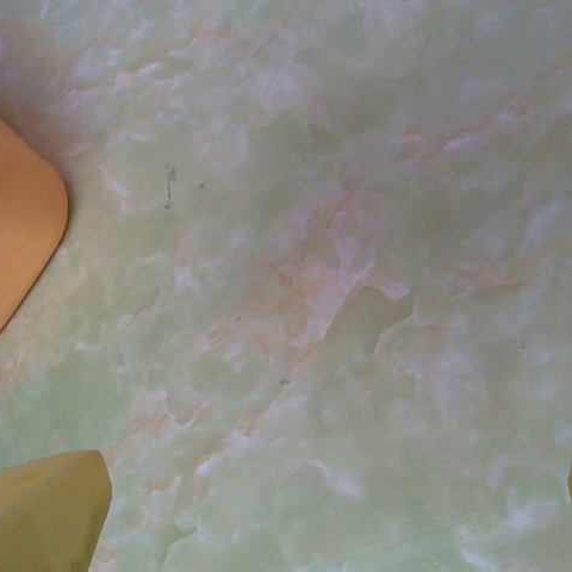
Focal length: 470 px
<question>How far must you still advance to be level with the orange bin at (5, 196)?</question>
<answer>Approx. 171 millimetres.</answer>
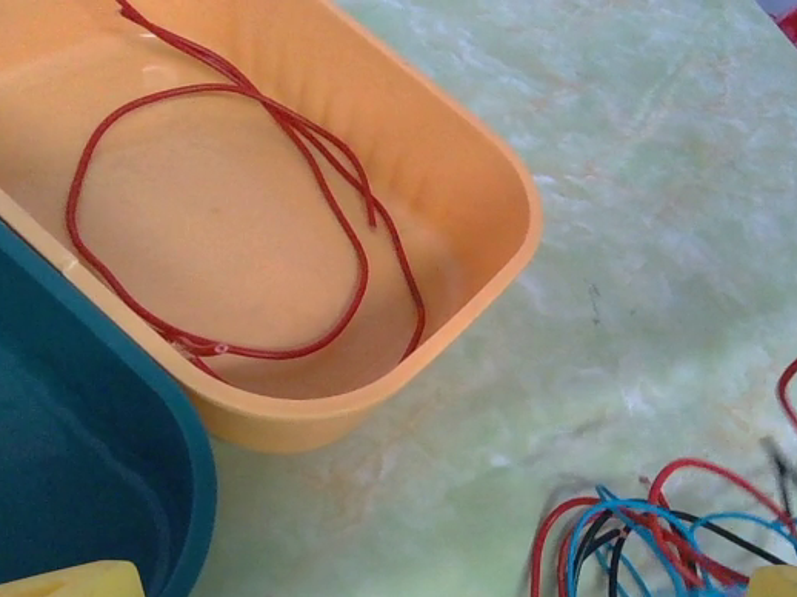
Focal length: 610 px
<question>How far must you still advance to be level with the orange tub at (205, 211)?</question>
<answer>Approx. 195 millimetres.</answer>
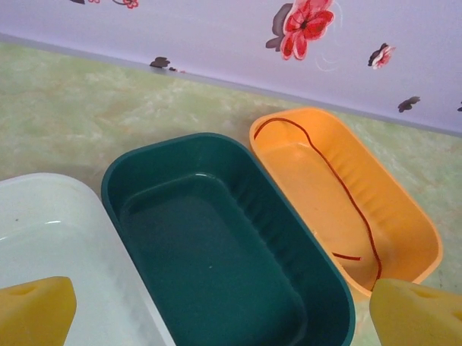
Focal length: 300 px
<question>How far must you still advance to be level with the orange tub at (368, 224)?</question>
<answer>Approx. 258 millimetres.</answer>
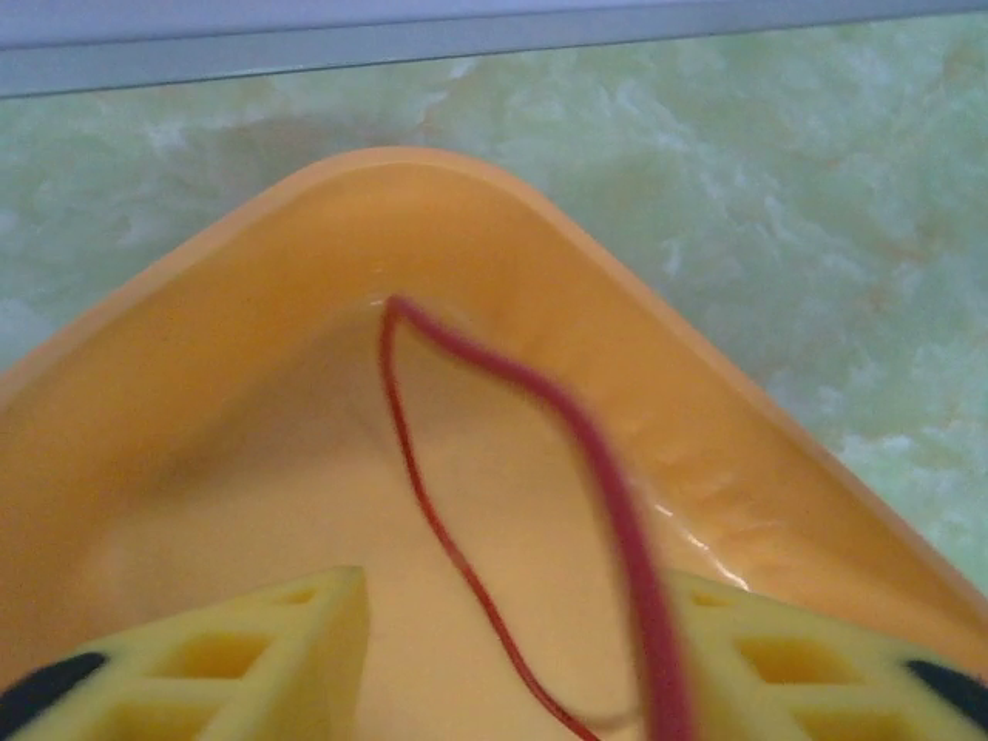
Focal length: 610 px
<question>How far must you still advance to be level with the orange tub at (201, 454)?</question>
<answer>Approx. 71 millimetres.</answer>
